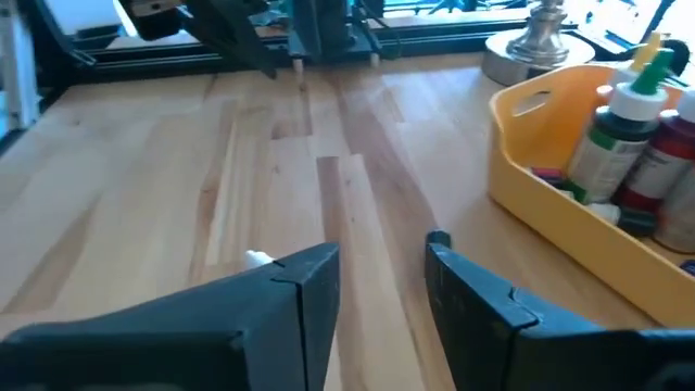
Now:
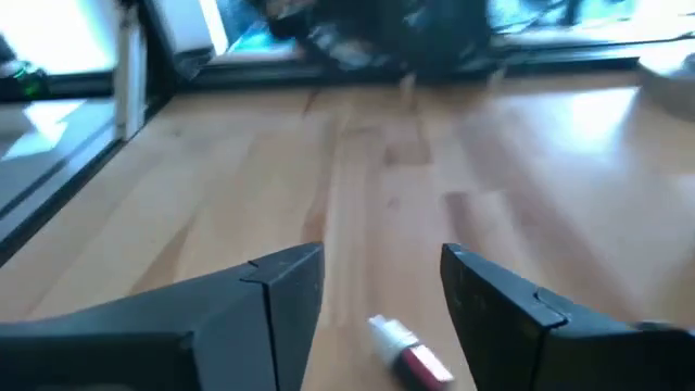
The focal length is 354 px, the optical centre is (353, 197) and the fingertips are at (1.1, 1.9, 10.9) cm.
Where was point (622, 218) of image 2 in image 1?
[449, 167]
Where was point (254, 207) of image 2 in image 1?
[155, 187]
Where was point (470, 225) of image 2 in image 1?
[335, 181]
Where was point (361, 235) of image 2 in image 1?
[248, 198]
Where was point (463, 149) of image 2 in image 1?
[339, 121]
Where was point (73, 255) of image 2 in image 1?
out of view
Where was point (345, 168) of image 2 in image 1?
[238, 145]
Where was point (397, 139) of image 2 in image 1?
[285, 116]
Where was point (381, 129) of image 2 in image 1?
[271, 108]
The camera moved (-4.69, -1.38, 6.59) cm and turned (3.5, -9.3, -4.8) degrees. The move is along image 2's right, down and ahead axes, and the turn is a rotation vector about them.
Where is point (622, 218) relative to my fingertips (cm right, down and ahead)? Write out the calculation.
Match in image 1: (449, 167)
Lens distortion: small
Corrected for the turn = (449, 167) rotated by (-3.5, 9.3, 4.8) degrees = (515, 199)
Parallax in x = 515 − 622 = -107 px
Pixels from centre = 515 − 353 = 162 px
Depth = (focal length × move right − pixels from centre × move ahead) ÷ parallax = (354 × (-4.69) − 162 × 6.59) ÷ (-107) = (-1660.26 − 1067.58) ÷ (-107) = -2727.84 ÷ (-107) = 25.5 cm
Right of the camera ≈ 19.7 cm
Down from the camera ≈ 1.6 cm
Offset = (right, down, depth) − fingertips = (19.7, 1.6, 25.5) − (1.1, 1.9, 10.9) = (18.6, -0.3, 14.6) cm
Would the fingertips close on that exact spot? no
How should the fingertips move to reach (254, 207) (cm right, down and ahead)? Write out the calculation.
Match in image 1: (155, 187)
Lens distortion: small
Corrected for the turn = (155, 187) rotated by (-3.5, 9.3, 4.8) degrees = (225, 196)
Parallax in x = 225 − 254 = -29 px
Pixels from centre = 225 − 353 = -128 px
Depth = (focal length × move right − pixels from centre × move ahead) ÷ parallax = (354 × (-4.69) − (-128) × 6.59) ÷ (-29) = (-1660.26 − (-843.52)) ÷ (-29) = -816.74 ÷ (-29) = 28.2 cm
Right of the camera = (x − centre x) × depth ÷ focal length = (254 − 353) × 28.2 ÷ 354 = -7.9 cm
Down from the camera = (y − centre y) × depth ÷ focal length = (207 − 197) × 28.2 ÷ 354 = 0.8 cm
Offset = (right, down, depth) − fingertips = (-7.9, 0.8, 28.2) − (1.1, 1.9, 10.9) = (-9.0, -1.1, 17.3) cm
Would the fingertips close on that exact spot? no
